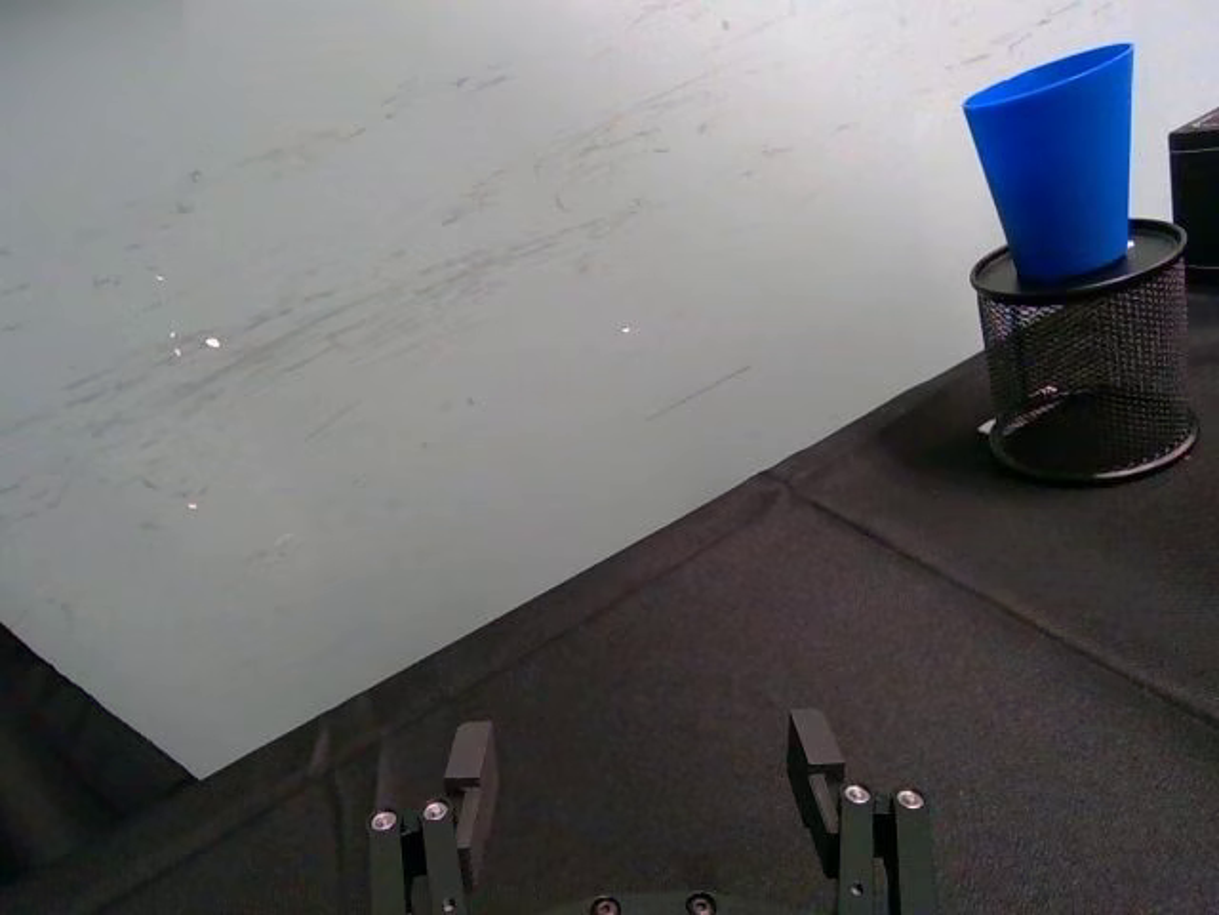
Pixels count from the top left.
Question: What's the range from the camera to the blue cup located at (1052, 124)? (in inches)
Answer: approx. 11.6 inches

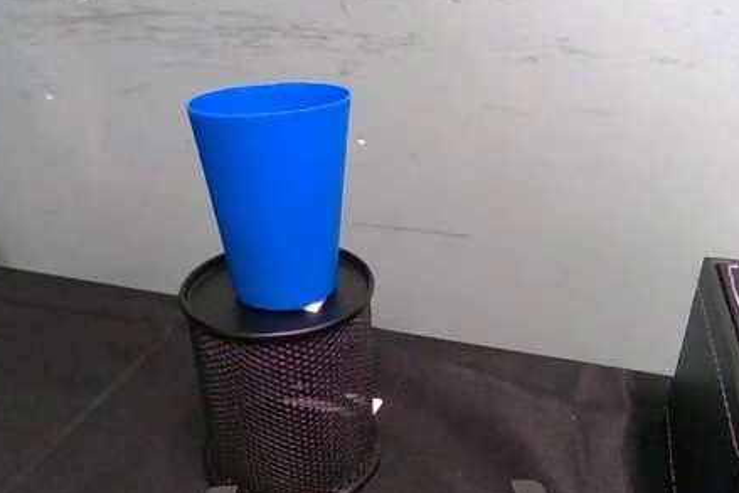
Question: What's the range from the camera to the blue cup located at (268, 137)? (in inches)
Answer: approx. 9.0 inches

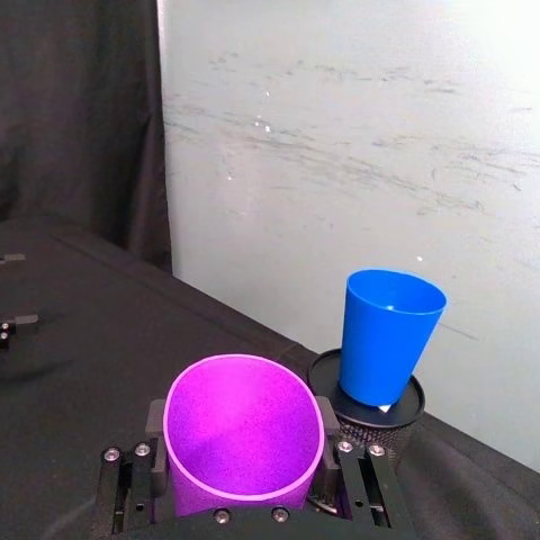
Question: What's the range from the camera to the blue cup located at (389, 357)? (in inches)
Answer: approx. 11.1 inches

